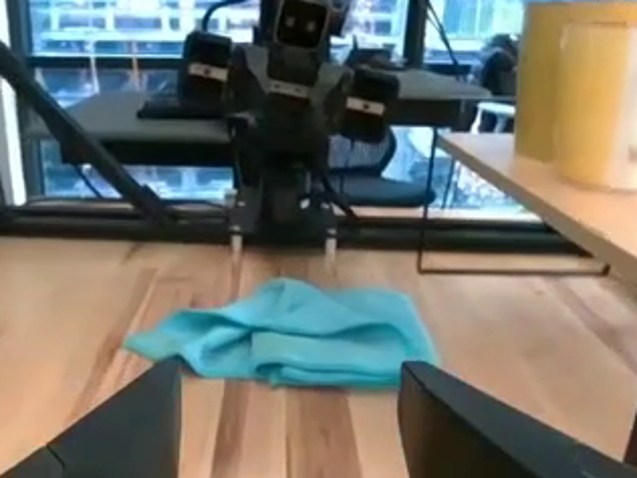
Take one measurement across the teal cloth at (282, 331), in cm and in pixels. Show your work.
True size ~ 21.8 cm
Opposite edges: (156, 327), (428, 337)
Size in pixels = sqrt((428 - 156)**2 + (337 - 327)**2) = 272 px
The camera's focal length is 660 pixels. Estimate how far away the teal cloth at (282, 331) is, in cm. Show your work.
Depth = focal length * true size / size in pixels = 660 * 21.8 / 272 = 52.9 cm
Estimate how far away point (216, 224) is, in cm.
77.7
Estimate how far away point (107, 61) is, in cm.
370.9
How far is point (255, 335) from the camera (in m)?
0.51
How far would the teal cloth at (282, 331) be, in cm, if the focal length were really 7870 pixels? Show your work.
Depth = focal length * true size / size in pixels = 7870 * 21.8 / 272 = 630.8 cm
